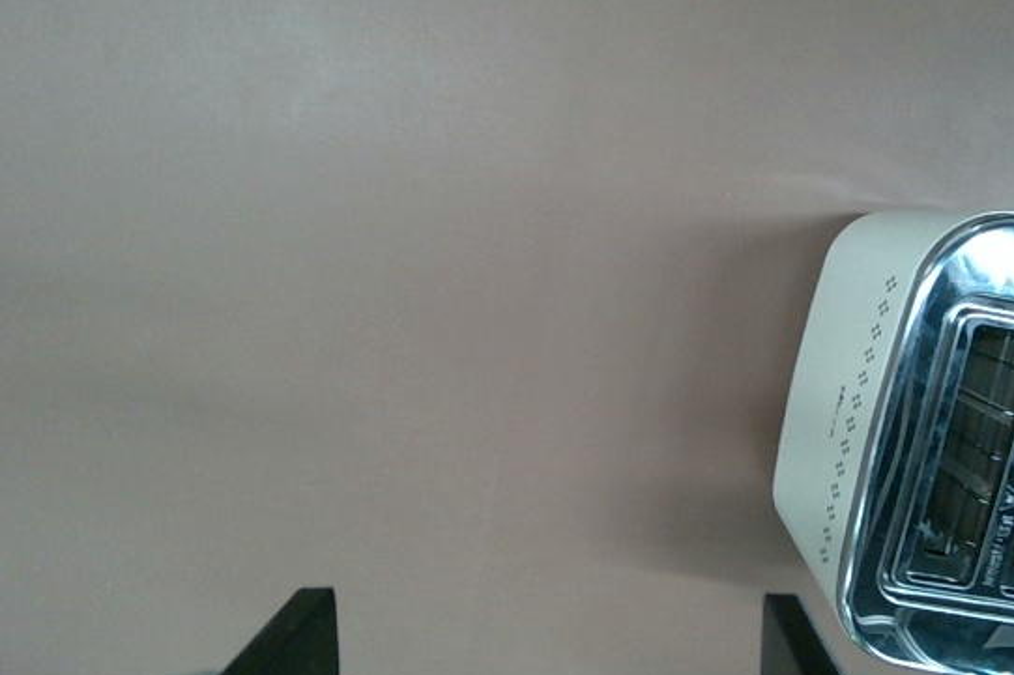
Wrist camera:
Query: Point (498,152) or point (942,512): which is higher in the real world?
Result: point (942,512)
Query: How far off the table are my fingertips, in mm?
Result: 376 mm
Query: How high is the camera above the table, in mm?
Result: 526 mm
